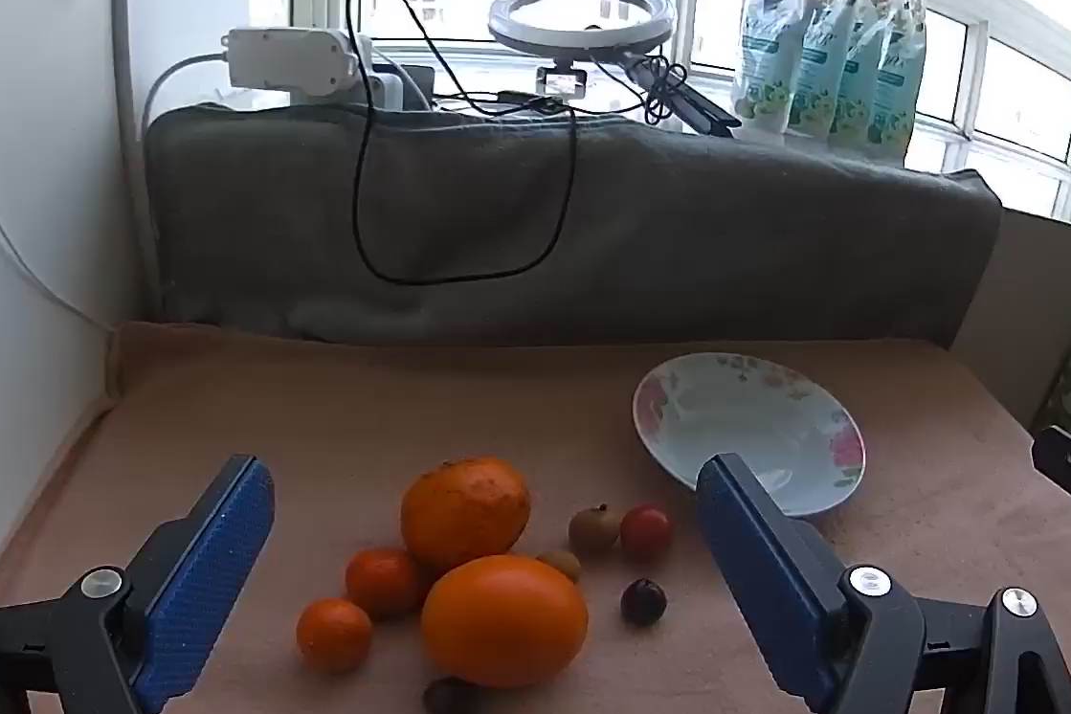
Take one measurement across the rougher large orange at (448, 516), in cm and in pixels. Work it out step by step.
Real size ≈ 7.1 cm
Opposite edges: (399, 532), (529, 490)
Size in the image = √((529 − 399)² + (532 − 490)²) = 137 px
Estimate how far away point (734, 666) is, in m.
0.242
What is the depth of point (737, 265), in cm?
45.8
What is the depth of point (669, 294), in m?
0.461
